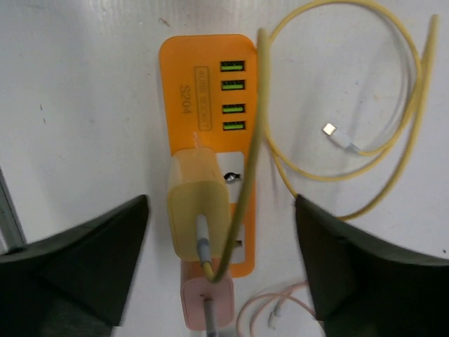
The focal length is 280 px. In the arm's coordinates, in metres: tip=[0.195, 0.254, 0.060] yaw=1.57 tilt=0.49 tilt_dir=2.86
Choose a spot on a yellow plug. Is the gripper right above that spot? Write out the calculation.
Yellow plug: pixel (198, 192)
Spot straight below the gripper: (220, 201)
Error right in the image ≈ -0.011 m
Error up in the image ≈ 0.018 m
Image right, in the arm's axes = (cos(yaw), sin(yaw)) = (cos(1.57), sin(1.57)) = (0.001, 1.000)
Image up, in the arm's axes = (-sin(yaw), cos(yaw)) = (-1.000, 0.001)
Move = error right × image right + error up × image up = -0.011 × (0.001, 1.000) + 0.018 × (-1.000, 0.001) = (-0.018, -0.011) m
Goal = tip + move = (0.195, 0.254) + (-0.018, -0.011) = (0.177, 0.243) m
Length of the move = √((-0.018)² + (-0.011)²) = 0.021 m
Lined up (within 0.02 m)? 0.021 ≥ 0.02, so no
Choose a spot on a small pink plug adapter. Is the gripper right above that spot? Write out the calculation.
Small pink plug adapter: pixel (208, 302)
Spot straight below the gripper: (220, 201)
Error right in the image ≈ -0.010 m
Error up in the image ≈ -0.047 m
Image right, in the arm's axes = (cos(yaw), sin(yaw)) = (cos(1.57), sin(1.57)) = (0.001, 1.000)
Image up, in the arm's axes = (-sin(yaw), cos(yaw)) = (-1.000, 0.001)
Move = error right × image right + error up × image up = -0.010 × (0.001, 1.000) + (-0.047) × (-1.000, 0.001) = (0.047, -0.010) m
Goal = tip + move = (0.195, 0.254) + (0.047, -0.010) = (0.242, 0.244) m
Length of the move = √(0.047² + (-0.010)²) = 0.048 m
Lined up (within 0.02 m)? 0.048 ≥ 0.02, so no
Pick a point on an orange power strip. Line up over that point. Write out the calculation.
Orange power strip: pixel (208, 70)
Spot straight below the gripper: (220, 201)
Error right in the image ≈ -0.003 m
Error up in the image ≈ 0.066 m
Image right, in the arm's axes = (cos(yaw), sin(yaw)) = (cos(1.57), sin(1.57)) = (0.001, 1.000)
Image up, in the arm's axes = (-sin(yaw), cos(yaw)) = (-1.000, 0.001)
Move = error right × image right + error up × image up = -0.003 × (0.001, 1.000) + 0.066 × (-1.000, 0.001) = (-0.066, -0.003) m
Goal = tip + move = (0.195, 0.254) + (-0.066, -0.003) = (0.129, 0.251) m
Length of the move = √((-0.066)² + (-0.003)²) = 0.066 m
Lined up to begin with (within 0.02 m)? 0.066 ≥ 0.02, so no
